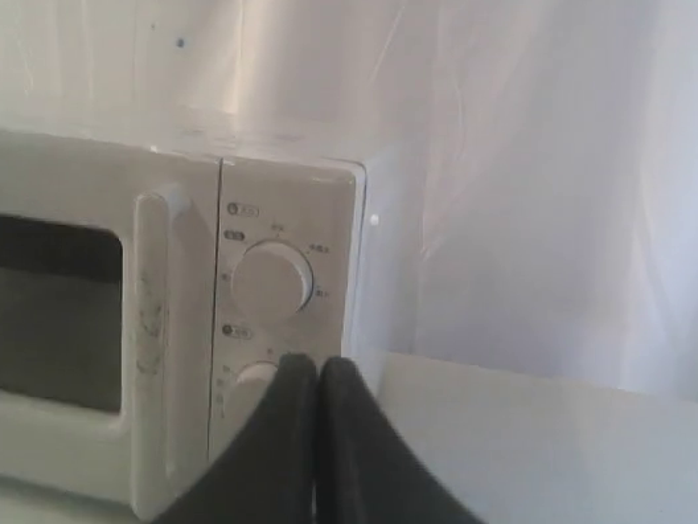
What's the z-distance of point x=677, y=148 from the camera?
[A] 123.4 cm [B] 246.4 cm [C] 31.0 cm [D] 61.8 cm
[D] 61.8 cm
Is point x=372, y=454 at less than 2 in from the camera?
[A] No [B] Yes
[A] No
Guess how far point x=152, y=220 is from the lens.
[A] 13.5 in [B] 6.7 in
[A] 13.5 in
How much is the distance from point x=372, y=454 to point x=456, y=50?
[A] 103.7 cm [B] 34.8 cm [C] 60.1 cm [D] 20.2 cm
[C] 60.1 cm
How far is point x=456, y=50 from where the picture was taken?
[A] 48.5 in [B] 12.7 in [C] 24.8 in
[C] 24.8 in
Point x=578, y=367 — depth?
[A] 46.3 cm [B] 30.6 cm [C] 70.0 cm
[C] 70.0 cm
